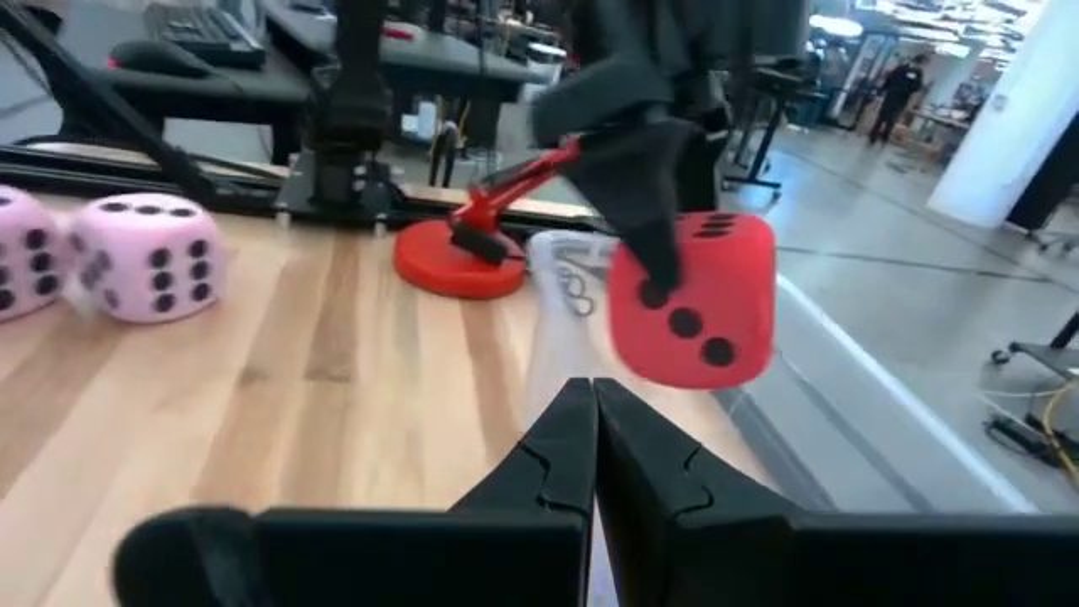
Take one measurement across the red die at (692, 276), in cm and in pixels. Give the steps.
True size ≈ 9.1 cm
Edges: (692, 213), (692, 388)
Size in the image = 388 − 213 = 175 px
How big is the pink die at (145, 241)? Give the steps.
True size ≈ 10.3 cm
Edges: (134, 194), (165, 321)
Size in the image = √((165 − 134)² + (321 − 194)²) = 131 px
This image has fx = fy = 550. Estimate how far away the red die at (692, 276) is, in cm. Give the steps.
Distance from the camera = focal length × true size / size in the image = 550 × 9.1 / 175 = 28.6 cm
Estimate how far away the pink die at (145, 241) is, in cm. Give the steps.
Distance from the camera = focal length × true size / size in the image = 550 × 10.3 / 131 = 43.2 cm
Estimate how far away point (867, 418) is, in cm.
29.6
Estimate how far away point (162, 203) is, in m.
0.439
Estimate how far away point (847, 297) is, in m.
3.102
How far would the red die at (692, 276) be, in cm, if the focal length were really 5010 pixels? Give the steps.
Distance from the camera = focal length × true size / size in the image = 5010 × 9.1 / 175 = 260.5 cm
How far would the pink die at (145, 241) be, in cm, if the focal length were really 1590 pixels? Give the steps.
Distance from the camera = focal length × true size / size in the image = 1590 × 10.3 / 131 = 125.0 cm
